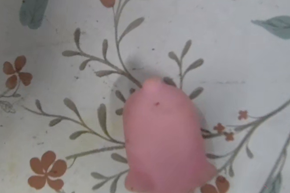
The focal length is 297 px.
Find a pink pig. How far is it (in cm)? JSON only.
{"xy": [161, 143], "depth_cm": 10.7}
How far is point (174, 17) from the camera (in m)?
0.13
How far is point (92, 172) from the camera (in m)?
0.14
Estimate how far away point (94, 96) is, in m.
0.14
